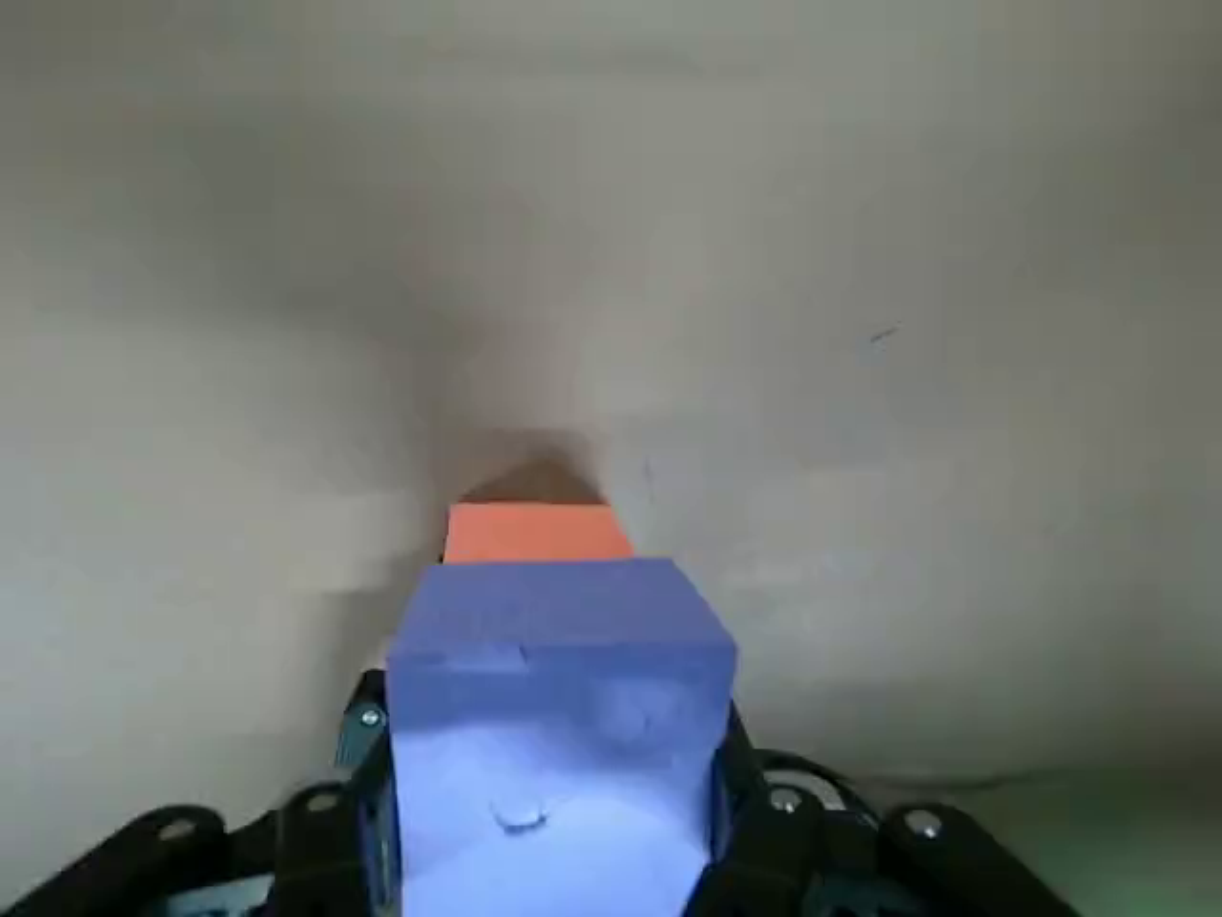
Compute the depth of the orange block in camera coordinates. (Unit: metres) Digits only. 0.227
